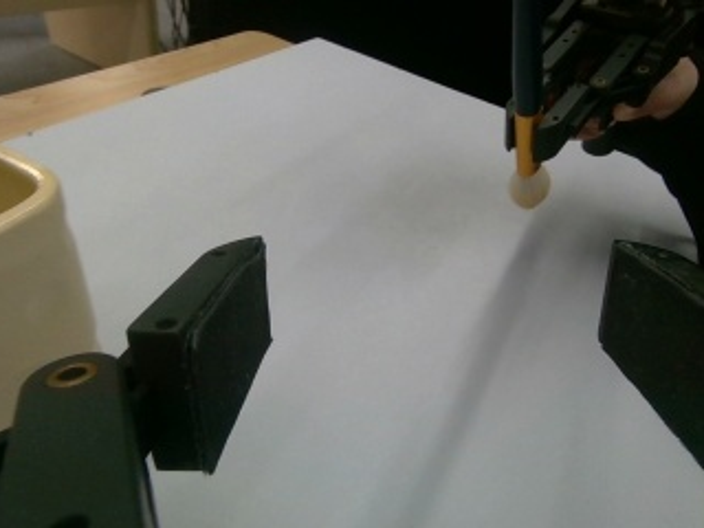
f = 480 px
(1) depth from camera for pixel (51, 27)
Options: 203.7 centimetres | 130.5 centimetres
Solution: 203.7 centimetres
(2) Give me the range from the camera to pixel (271, 144).
Options: 60.7 centimetres | 41.6 centimetres
Solution: 41.6 centimetres
(3) From where this photo was taken, how far away is pixel (75, 194)?
Options: 15.5 centimetres | 32.7 centimetres | 3.5 centimetres | 7.3 centimetres
Solution: 32.7 centimetres
(4) Is the camera closer to pixel (658, 240) than to pixel (185, 265)?
Options: Yes | No
Solution: No
(5) Range to pixel (353, 56)?
Options: 60.1 centimetres | 112.8 centimetres
Solution: 60.1 centimetres
(6) Let me check the distance from pixel (265, 45) to pixel (353, 56).
Options: 26.8 centimetres | 18.5 centimetres | 12.7 centimetres | 8.8 centimetres
Solution: 12.7 centimetres
